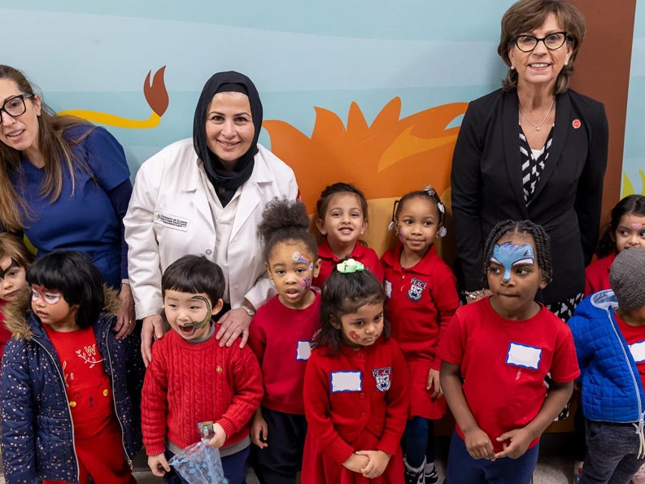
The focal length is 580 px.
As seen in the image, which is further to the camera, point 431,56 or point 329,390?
point 431,56

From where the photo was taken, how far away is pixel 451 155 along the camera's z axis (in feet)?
8.82

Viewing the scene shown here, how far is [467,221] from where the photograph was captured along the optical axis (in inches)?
95.4

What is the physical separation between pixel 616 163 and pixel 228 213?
1794 millimetres

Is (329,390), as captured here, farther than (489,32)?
No

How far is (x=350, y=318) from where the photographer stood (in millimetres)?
2066

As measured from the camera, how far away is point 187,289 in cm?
214

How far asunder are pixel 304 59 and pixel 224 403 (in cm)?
149

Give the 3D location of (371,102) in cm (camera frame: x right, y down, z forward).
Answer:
(22, -63, 263)

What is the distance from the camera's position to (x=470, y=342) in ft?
6.73

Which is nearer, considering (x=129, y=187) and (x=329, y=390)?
(x=329, y=390)

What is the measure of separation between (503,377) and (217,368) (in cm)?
104

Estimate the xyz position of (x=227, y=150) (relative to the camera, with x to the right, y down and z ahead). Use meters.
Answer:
(-0.37, -0.36, 2.30)

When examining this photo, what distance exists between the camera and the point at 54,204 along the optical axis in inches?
95.3

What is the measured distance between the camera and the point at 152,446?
2.26m

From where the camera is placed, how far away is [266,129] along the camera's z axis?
8.75 feet

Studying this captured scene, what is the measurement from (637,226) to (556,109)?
64 cm

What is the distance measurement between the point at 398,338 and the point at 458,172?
76 cm

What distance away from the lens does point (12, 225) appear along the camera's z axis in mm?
2457

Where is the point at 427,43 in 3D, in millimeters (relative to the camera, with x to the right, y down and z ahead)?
(466, -880, 2562)

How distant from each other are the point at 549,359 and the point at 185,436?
1.37 m
